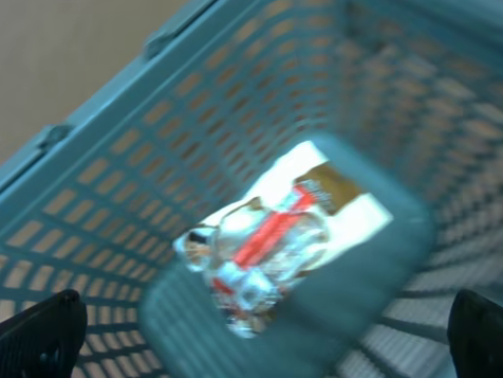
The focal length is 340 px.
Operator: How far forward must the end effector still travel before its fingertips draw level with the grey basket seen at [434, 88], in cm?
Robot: The along-axis distance from the fingertips to the grey basket seen at [434, 88] works out to 22.6 centimetres.
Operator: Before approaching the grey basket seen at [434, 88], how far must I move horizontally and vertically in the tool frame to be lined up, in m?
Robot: The in-plane displacement from the gripper axis to the grey basket seen at [434, 88] amounts to 0.147 metres to the right and 0.021 metres up.
